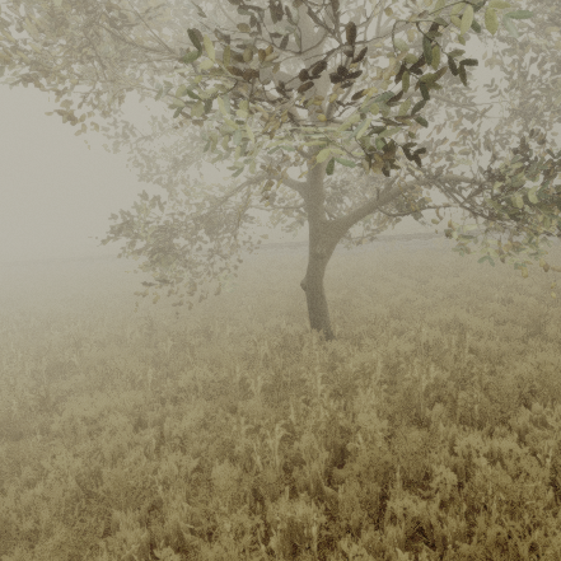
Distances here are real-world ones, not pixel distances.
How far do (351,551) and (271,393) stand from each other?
3.98 m

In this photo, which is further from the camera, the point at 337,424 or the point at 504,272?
the point at 504,272

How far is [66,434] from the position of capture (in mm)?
6648

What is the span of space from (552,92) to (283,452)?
10.1 m

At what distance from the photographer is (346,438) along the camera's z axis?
536 centimetres

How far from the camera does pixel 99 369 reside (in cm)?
824

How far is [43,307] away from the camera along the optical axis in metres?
16.8

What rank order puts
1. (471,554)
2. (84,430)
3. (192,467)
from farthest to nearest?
(84,430) > (192,467) > (471,554)

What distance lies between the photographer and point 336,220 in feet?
27.9

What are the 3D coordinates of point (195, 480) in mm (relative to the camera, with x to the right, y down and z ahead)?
(-1071, 2554, 5630)

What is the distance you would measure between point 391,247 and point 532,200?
49.5ft

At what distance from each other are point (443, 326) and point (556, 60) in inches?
248

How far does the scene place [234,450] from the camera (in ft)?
19.3

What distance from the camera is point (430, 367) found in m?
6.40

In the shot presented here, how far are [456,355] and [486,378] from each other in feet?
3.75

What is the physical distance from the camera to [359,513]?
435 centimetres

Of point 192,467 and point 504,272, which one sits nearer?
point 192,467

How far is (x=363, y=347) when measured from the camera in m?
7.11

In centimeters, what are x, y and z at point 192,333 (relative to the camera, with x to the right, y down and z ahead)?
(-198, 119, 971)

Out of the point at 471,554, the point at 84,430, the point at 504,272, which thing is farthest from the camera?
the point at 504,272

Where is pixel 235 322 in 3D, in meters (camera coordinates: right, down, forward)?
(-1.18, 1.12, 11.52)

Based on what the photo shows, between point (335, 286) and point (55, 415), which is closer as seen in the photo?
point (55, 415)

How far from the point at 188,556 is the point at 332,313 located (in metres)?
6.58
